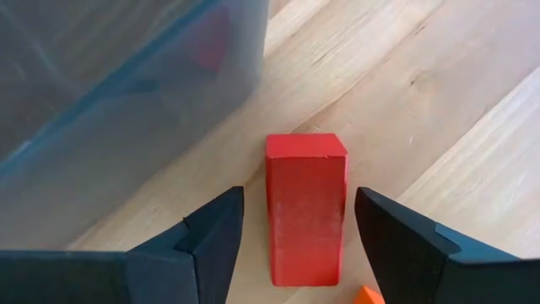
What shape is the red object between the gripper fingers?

It is a rectangular block.

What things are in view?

A red block, part of an orange object, a clear plastic bin and dark gripper fingers are on or above a wooden surface.

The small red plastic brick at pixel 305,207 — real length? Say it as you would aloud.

Six centimetres

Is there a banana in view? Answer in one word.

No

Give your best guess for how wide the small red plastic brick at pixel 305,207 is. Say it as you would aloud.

Three centimetres

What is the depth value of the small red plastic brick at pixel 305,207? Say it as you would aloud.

Ten centimetres

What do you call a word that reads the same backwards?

A palindrome

